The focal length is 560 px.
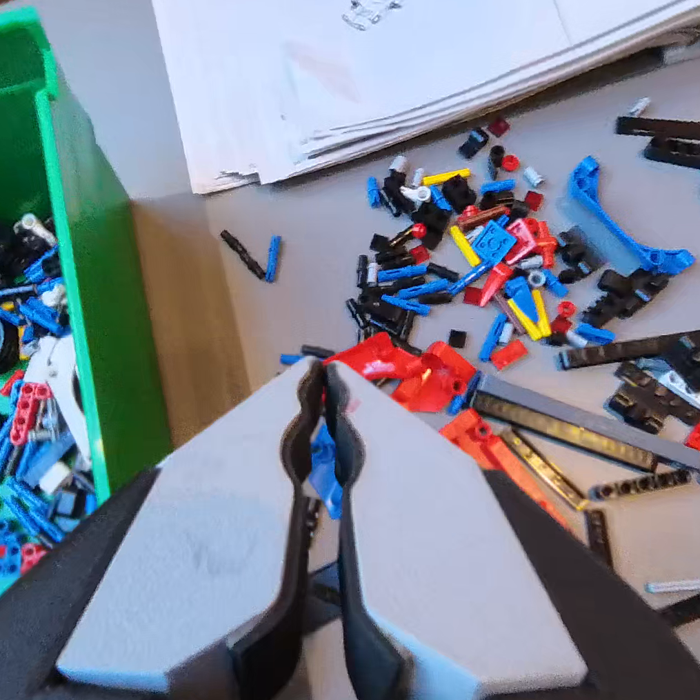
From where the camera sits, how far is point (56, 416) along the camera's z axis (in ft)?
0.874

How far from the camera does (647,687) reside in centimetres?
6.0

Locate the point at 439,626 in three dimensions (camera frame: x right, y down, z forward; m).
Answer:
(0.011, 0.035, 0.066)

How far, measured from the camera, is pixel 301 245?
29.7 cm

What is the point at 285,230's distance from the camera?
30.0cm

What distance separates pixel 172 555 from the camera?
0.246ft

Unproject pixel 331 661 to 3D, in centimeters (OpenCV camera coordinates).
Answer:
(-0.9, 14.3, 23.6)

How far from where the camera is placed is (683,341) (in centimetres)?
25.7

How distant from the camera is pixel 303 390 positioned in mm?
118

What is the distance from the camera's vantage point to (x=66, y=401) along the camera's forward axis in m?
0.261

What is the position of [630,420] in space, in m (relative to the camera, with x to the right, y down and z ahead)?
(0.126, 0.034, 0.256)

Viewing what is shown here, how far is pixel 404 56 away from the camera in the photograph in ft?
1.010
